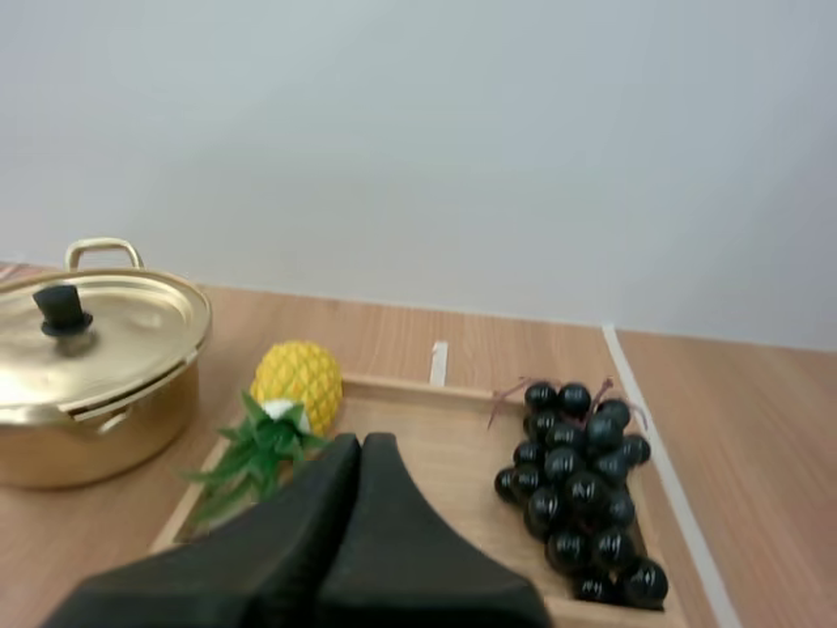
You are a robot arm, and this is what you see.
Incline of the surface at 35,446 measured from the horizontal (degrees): 75
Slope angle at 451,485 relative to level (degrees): 1
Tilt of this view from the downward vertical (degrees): 59
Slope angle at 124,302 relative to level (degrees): 7
